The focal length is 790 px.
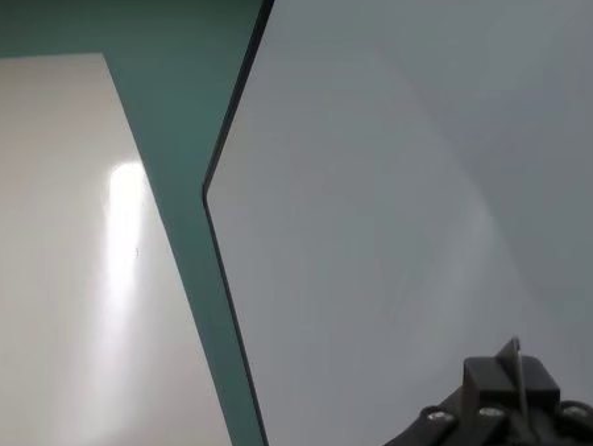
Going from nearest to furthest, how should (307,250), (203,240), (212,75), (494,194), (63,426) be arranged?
(494,194), (307,250), (63,426), (203,240), (212,75)

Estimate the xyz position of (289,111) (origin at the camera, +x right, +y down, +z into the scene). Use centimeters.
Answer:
(-0.6, -9.4, 67.9)

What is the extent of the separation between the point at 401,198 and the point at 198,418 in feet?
2.838

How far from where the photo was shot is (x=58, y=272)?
1408 millimetres

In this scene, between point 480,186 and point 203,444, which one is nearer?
point 480,186

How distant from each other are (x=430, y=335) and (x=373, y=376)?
9.9cm

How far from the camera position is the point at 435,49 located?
1.498 feet

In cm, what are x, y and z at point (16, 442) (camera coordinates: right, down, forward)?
(-41.4, 32.5, 118.2)

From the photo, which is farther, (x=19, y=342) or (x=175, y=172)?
(x=175, y=172)

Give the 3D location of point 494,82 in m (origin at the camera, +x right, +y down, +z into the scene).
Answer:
(0.101, -0.071, 0.408)

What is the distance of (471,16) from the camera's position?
421 mm

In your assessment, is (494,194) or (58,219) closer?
(494,194)

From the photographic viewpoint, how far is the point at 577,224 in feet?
1.186

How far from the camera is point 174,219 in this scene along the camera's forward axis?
70.14 inches

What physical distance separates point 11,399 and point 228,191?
0.587 m

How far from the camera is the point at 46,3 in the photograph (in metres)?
1.929

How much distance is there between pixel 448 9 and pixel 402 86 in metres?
0.067

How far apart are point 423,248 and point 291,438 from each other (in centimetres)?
35.9

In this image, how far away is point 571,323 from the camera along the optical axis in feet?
1.225

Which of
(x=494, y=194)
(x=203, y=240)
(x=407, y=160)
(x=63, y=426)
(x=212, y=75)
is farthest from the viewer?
(x=212, y=75)

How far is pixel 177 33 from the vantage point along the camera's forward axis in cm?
201.3

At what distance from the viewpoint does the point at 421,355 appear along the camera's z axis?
0.511 meters

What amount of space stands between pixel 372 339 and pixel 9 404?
831mm
